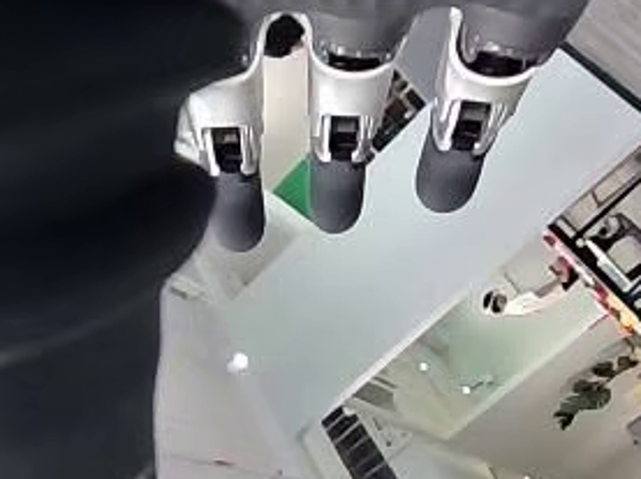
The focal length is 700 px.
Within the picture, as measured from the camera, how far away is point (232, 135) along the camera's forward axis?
0.523 ft

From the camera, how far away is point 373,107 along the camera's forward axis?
16.1 cm

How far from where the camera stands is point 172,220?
0.066m

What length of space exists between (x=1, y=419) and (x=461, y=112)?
0.116 m

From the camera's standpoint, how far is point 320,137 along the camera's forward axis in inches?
6.72

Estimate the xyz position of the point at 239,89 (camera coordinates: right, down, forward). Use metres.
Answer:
(-0.017, -0.031, 0.149)

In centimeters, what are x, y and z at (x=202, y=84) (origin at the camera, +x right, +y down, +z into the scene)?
(-1.1, -1.4, 6.4)

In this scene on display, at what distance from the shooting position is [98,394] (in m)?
0.066

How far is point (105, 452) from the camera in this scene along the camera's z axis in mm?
70

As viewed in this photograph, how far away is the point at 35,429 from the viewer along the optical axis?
63 millimetres

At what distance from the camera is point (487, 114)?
0.151 m

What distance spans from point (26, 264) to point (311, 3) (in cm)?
4.1

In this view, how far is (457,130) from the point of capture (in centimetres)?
15.9

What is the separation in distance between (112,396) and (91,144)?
0.087 feet

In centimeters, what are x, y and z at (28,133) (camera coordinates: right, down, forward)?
(-2.0, -0.7, 5.0)
